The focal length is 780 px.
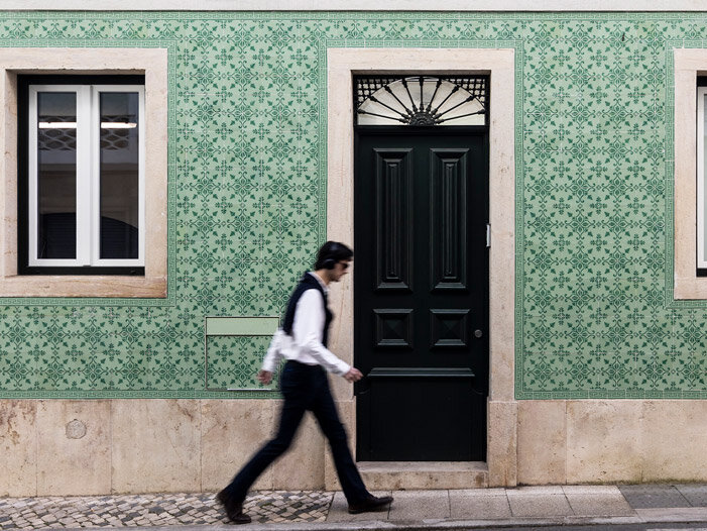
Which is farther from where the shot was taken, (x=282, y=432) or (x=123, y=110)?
(x=123, y=110)

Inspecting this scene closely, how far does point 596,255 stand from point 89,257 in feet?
13.4

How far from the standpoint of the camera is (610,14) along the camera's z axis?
6016mm

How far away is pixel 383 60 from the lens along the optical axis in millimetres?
6094

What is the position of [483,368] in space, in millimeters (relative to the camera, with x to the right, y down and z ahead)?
(1059, 841, 6288)

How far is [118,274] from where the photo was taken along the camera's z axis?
21.2 ft

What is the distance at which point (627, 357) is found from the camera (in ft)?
19.8

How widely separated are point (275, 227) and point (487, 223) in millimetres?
1692

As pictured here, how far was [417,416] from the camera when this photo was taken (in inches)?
249

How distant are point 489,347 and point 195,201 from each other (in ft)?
8.52

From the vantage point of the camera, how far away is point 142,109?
256 inches

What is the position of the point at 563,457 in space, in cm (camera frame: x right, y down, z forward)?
(165, 152, 606)

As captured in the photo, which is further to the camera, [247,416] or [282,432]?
[247,416]

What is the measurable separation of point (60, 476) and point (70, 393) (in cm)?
66

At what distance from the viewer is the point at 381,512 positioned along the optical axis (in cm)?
554

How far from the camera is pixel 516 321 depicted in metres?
6.07

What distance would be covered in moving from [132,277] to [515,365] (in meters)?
3.12

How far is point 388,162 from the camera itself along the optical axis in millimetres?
6310

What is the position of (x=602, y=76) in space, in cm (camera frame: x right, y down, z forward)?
(196, -149, 601)

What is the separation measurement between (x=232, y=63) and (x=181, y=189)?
1.07m
